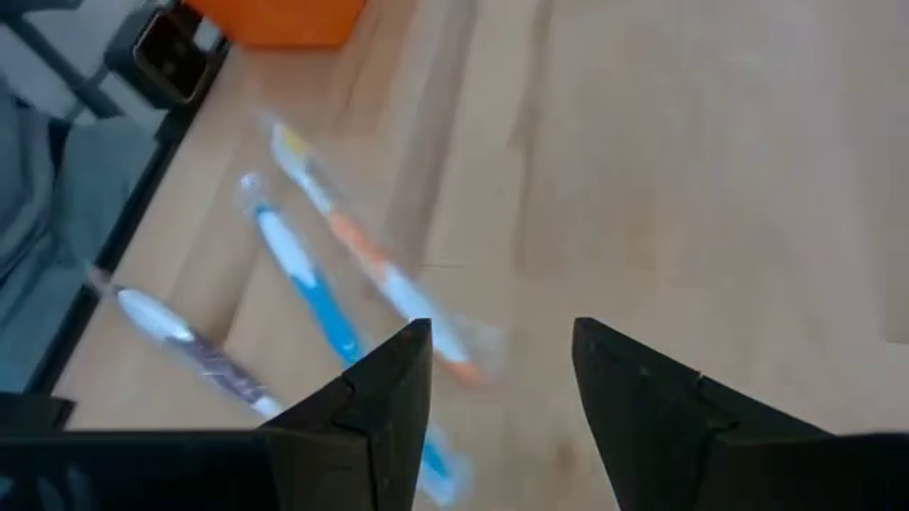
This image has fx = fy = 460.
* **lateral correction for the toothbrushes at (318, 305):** left
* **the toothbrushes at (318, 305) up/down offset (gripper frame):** down: 44 millimeters
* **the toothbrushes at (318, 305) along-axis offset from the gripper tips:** 103 millimeters
